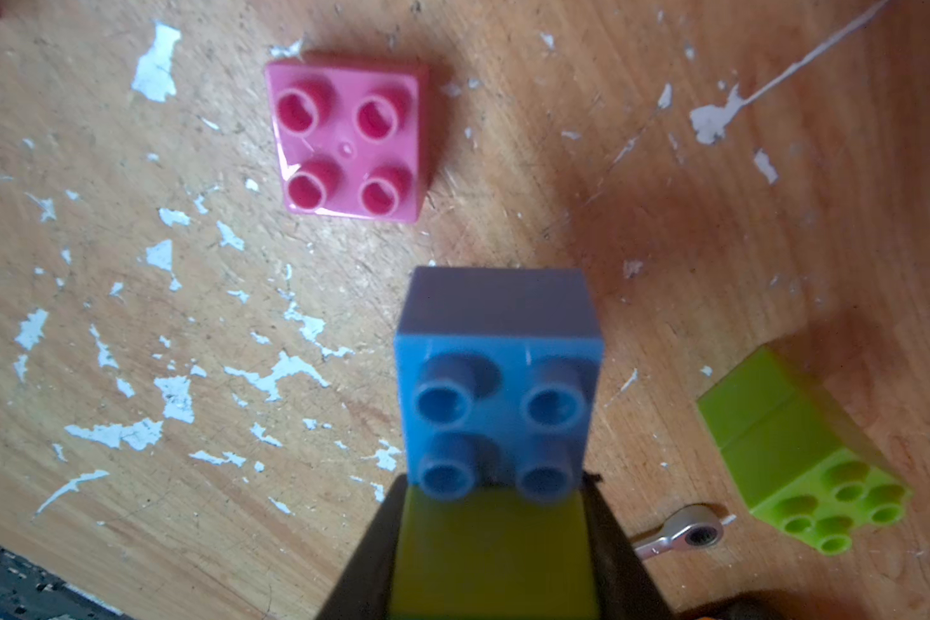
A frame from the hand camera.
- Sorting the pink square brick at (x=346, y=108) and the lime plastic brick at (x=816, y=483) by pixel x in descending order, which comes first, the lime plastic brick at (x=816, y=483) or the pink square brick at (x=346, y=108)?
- the lime plastic brick
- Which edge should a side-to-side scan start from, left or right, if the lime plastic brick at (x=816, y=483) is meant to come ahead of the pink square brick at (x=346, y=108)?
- right
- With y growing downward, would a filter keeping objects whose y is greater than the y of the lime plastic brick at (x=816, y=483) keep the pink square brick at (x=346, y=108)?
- no
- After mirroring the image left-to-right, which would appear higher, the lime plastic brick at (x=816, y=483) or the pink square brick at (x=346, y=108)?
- the pink square brick
